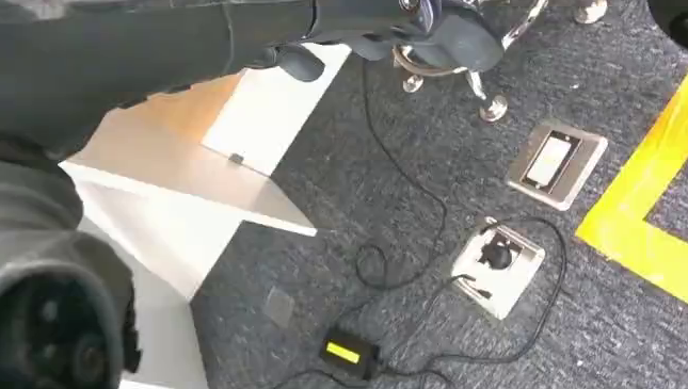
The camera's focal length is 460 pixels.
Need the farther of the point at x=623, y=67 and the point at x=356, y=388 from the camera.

My answer is the point at x=356, y=388.

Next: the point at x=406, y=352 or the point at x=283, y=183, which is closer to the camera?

The point at x=406, y=352, by the look of it.

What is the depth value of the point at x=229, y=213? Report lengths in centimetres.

Roughly 77.5 centimetres from the viewpoint.

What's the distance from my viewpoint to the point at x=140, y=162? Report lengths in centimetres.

About 70.3 centimetres.

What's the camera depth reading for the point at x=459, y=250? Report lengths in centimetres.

The point at x=459, y=250 sits about 71.7 centimetres away.

